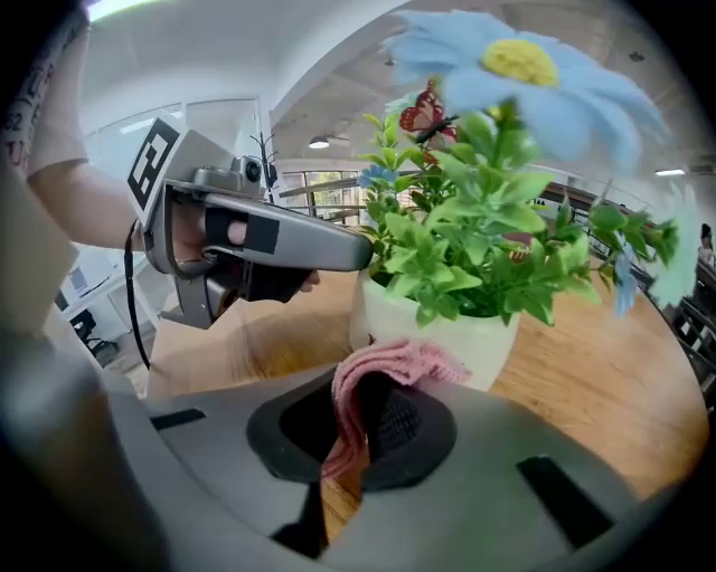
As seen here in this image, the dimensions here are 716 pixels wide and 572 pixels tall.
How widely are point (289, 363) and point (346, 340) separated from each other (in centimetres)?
5.8

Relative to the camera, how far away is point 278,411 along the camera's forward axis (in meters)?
0.049

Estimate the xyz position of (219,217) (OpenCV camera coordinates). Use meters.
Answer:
(-0.085, -0.039, 0.082)

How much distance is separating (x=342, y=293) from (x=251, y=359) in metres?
0.141

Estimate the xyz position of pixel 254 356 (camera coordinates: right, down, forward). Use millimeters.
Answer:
(-104, 74, 144)

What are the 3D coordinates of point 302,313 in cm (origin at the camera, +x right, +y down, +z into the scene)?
(-7.1, 3.9, 20.2)

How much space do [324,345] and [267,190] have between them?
7.308 feet

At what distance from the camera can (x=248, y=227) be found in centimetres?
8.5

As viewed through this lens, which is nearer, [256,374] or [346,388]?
[346,388]

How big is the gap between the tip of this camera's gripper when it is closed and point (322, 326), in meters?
0.082

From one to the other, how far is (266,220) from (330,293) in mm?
163

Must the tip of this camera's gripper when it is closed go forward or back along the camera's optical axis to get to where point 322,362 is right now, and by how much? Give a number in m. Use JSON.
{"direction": "forward", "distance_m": 0.034}

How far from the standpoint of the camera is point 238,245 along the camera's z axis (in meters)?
0.090

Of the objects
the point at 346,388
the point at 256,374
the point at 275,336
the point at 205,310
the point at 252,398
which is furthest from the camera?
the point at 275,336

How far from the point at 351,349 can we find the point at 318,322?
5.6 cm

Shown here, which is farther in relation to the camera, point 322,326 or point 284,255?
point 322,326

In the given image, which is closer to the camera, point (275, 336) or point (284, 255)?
point (284, 255)

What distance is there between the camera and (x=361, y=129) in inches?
154.24

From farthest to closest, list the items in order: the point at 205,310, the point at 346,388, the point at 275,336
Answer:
the point at 275,336 > the point at 205,310 > the point at 346,388

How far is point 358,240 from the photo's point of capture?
0.104m

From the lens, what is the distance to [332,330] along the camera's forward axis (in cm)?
17.6

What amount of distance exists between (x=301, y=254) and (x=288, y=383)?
70 mm

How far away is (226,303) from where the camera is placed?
109mm

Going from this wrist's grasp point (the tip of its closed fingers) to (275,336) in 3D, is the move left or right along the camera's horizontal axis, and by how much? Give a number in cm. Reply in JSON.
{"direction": "left", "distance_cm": 8.4}

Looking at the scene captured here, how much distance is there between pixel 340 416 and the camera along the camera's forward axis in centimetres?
8.1

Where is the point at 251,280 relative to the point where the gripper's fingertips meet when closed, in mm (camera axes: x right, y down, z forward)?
(-80, -54, 16)

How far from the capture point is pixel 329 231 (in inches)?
3.79
